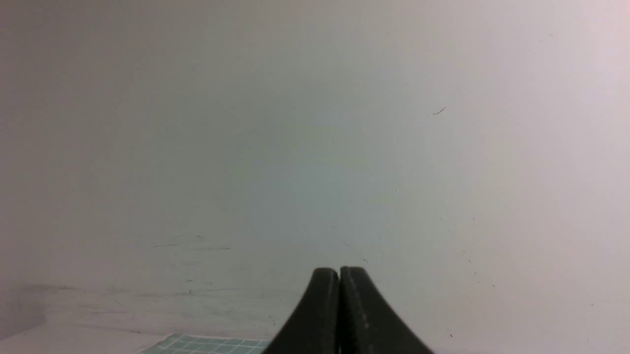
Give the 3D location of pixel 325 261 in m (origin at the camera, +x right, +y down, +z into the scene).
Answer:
(0.001, 0.150, 0.876)

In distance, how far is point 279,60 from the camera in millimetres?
852

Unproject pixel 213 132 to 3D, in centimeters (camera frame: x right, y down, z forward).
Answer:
(-22.5, -10.8, 90.5)

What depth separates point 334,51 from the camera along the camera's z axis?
0.82 metres

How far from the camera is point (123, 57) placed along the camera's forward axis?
0.94 meters

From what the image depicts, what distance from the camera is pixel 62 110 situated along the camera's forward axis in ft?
3.29

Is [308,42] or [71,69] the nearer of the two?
[308,42]

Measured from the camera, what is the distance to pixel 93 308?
1.05 m

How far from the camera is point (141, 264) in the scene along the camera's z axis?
1.00 meters

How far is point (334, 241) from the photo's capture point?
0.86 meters

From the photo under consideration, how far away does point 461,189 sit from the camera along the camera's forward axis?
785 mm

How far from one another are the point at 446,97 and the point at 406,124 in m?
0.08

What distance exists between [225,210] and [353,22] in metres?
0.45

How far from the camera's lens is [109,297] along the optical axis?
1.03 metres

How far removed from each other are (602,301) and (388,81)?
516 millimetres

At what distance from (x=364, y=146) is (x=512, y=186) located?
0.26 metres

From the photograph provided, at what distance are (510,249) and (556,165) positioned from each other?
158mm

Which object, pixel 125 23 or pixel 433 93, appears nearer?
pixel 433 93

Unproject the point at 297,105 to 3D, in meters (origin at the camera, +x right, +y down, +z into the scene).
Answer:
(-0.051, -0.152, 0.851)

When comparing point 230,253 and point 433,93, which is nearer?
point 433,93

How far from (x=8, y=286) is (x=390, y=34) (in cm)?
109.4
